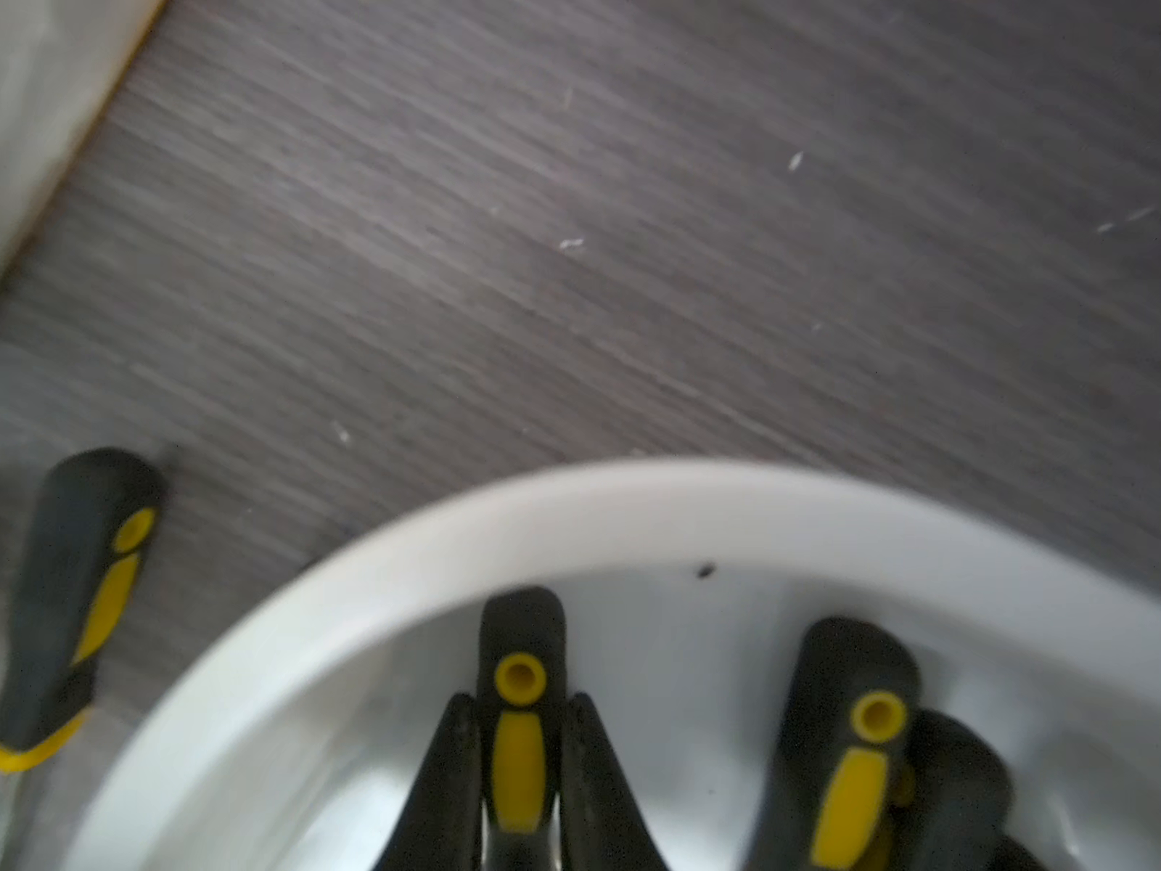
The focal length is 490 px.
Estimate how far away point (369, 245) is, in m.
0.092
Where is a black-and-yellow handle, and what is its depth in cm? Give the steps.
Pixel: (102, 491)
Endpoints: (15, 772), (116, 448)
Apparent size = √((116 − 15)² + (772 − 448)²) = 339 px
Actual size ≈ 6.2 cm
Distance = focal length × actual size / apparent size = 490 × 6.2 / 339 = 9.0 cm
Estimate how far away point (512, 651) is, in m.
0.080
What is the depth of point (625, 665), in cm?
9.3
